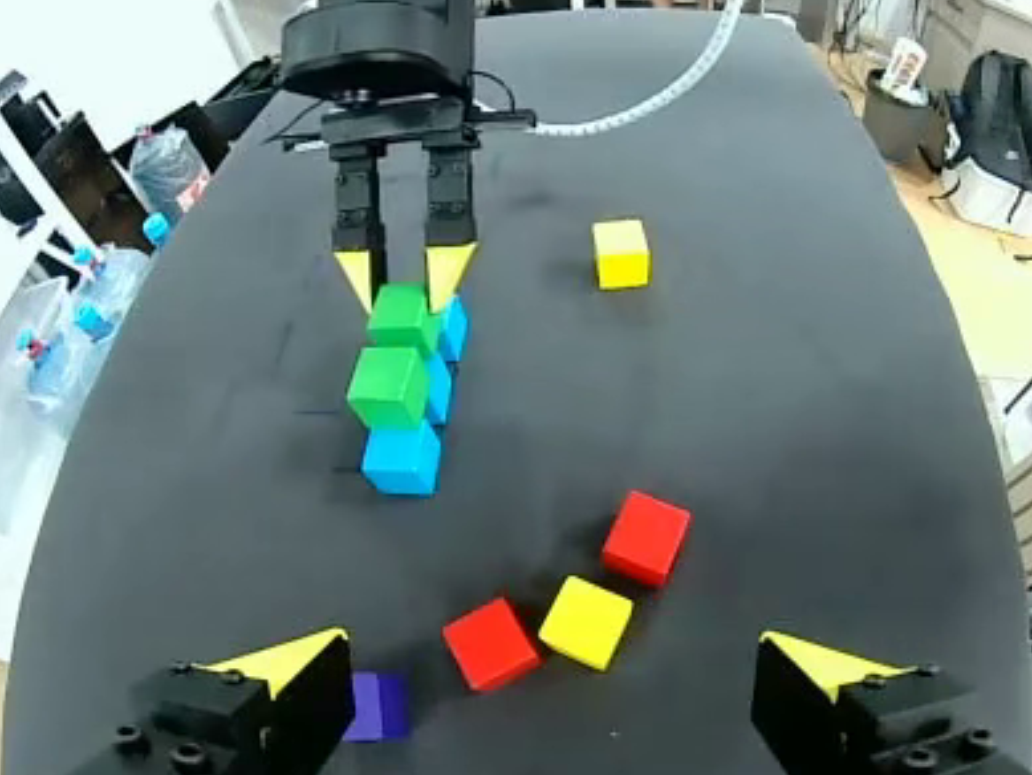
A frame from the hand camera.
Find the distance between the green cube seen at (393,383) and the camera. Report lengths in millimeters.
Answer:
252
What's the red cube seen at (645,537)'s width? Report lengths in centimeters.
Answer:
3.0
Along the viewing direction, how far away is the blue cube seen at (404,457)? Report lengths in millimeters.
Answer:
265
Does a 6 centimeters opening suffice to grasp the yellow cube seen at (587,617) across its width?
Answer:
Yes
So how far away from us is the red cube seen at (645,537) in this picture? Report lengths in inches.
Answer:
9.3
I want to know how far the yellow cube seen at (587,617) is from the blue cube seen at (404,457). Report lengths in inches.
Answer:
4.6
